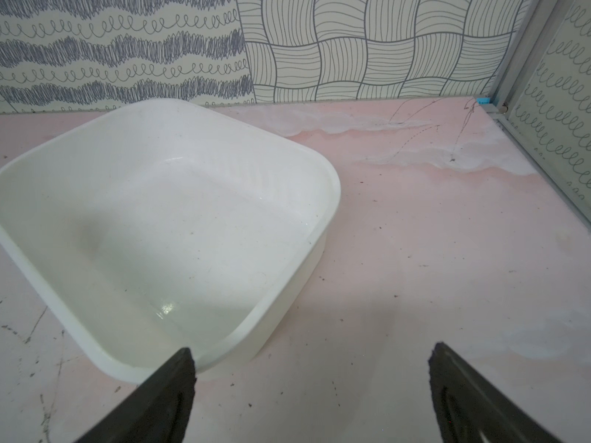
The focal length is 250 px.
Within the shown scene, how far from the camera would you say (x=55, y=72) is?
0.400 metres

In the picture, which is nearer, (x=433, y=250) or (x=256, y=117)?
(x=433, y=250)

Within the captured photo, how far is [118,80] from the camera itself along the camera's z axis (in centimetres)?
40.2

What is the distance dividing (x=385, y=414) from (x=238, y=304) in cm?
11.4

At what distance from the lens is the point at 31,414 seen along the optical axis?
0.157m

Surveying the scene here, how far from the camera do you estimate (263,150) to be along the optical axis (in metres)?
0.221

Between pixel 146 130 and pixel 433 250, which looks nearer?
pixel 433 250

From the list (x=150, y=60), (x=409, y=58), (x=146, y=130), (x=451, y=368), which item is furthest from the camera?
(x=150, y=60)

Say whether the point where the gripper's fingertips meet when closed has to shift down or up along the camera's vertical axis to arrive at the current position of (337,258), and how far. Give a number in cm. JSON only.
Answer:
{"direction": "up", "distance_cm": 2.0}

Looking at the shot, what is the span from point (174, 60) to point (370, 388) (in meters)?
0.450

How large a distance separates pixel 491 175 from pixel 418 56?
0.211m

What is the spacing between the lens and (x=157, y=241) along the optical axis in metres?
0.232

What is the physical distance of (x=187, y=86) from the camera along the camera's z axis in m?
0.404

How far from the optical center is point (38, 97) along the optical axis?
1.415ft

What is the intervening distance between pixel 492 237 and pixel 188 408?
242 millimetres

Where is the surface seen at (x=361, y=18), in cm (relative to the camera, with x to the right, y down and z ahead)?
(8.9, -25.4, 32.4)

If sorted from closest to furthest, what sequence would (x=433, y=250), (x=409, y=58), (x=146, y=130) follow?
(x=433, y=250)
(x=146, y=130)
(x=409, y=58)

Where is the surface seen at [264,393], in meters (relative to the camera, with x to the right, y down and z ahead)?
(-0.018, 0.097, 0.153)

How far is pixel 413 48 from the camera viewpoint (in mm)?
345

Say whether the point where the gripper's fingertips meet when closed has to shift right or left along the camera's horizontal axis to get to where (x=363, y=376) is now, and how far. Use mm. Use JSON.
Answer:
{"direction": "right", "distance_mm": 36}

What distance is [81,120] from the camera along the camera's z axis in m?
0.382

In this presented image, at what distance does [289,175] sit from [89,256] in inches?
7.32

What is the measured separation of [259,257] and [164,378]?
0.438ft

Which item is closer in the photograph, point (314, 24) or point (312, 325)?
point (312, 325)

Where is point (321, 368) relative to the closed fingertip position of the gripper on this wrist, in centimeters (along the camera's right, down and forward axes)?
(1.1, 3.8, 6.2)

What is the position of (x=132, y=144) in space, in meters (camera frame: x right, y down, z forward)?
(-0.175, -0.078, 0.278)

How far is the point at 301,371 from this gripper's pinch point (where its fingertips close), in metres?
0.073
